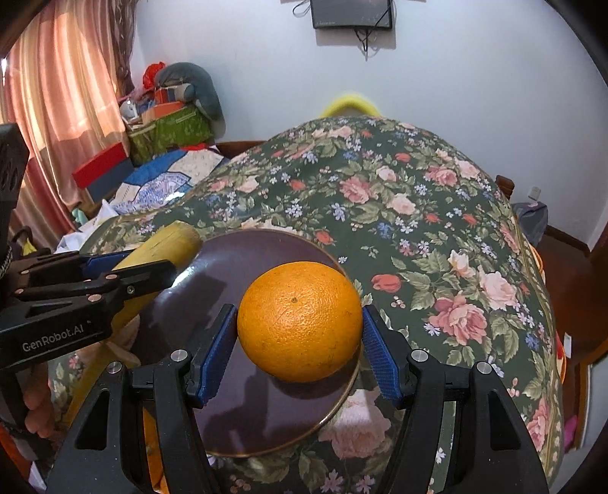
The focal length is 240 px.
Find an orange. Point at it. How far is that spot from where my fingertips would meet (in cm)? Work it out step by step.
Where the fingertips would meet: at (299, 316), depth ≈ 12.9 cm
Orange: at (300, 316), depth ≈ 9.5 cm
Forward = object depth - fingertip depth = 9.5 - 12.9 = -3.4 cm
Right of the fingertips ≈ 0.0 cm
Down from the fingertips ≈ -1.0 cm
Distance = √(forward² + right² + down²) = √((-3.4)² + 0.0² + (-1.0)²) = 3.5 cm
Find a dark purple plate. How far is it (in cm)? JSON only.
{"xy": [258, 414], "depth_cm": 12.3}
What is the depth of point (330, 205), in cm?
29.5
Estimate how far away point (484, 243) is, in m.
0.23
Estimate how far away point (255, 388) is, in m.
0.14
